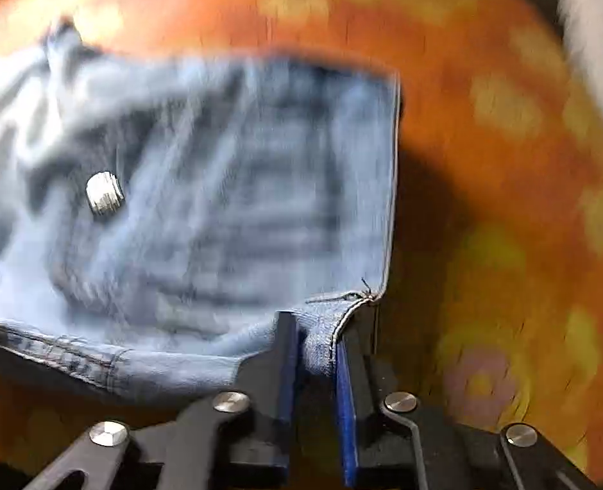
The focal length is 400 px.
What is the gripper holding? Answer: The gripper is holding the corner of a piece of denim clothing.
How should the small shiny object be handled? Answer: Pick it up with a light, careful grip so it doesn't slip or roll away.
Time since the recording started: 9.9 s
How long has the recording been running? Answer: The recording has been running for 9.9 s.
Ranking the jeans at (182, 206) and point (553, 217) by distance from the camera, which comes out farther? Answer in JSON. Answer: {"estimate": "point (553, 217)"}
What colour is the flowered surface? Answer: The flowered surface is mainly orange, with yellowish patterns.
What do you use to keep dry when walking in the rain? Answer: An umbrella or a raincoat
